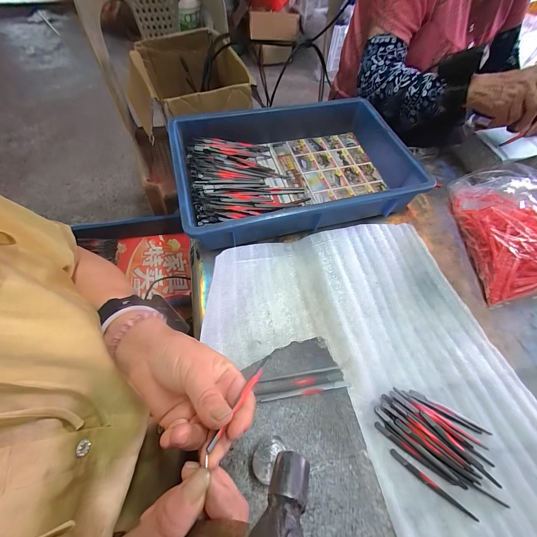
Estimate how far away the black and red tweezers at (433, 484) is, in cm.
28.0
